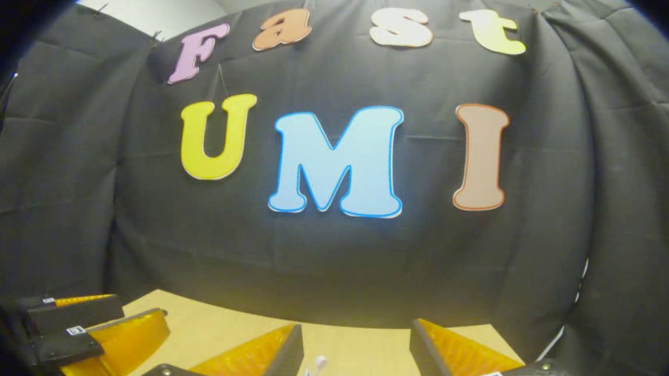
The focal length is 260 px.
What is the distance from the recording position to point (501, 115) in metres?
0.561

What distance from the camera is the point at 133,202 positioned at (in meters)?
0.798

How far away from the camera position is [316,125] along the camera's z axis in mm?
671

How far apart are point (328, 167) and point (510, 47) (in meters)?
0.750

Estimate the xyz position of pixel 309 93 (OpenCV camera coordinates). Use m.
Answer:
(-0.074, -0.309, 0.691)

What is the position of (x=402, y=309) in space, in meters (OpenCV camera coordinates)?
(0.177, 0.362, 0.589)

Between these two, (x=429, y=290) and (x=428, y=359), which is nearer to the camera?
(x=428, y=359)

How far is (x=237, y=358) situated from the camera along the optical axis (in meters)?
0.088

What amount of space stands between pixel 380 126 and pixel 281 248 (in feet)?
1.466

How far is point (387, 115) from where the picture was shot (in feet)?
2.036

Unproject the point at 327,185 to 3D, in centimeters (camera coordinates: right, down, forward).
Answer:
(-1.8, -0.8, 64.4)

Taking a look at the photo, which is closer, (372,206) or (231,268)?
(372,206)

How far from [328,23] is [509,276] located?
1041 millimetres

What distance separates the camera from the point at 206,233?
2.366 ft

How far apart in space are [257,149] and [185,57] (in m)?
0.654

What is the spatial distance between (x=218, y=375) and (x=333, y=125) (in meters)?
0.651

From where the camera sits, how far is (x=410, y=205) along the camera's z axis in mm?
593

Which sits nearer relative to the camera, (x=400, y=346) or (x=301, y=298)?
(x=400, y=346)

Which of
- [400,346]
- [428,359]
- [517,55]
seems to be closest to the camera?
[428,359]

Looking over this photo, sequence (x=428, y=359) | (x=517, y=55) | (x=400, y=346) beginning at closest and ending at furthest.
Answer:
(x=428, y=359) → (x=400, y=346) → (x=517, y=55)

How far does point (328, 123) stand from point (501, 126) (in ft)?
1.529

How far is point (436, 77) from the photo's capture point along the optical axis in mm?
609

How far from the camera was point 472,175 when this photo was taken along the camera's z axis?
0.564 metres
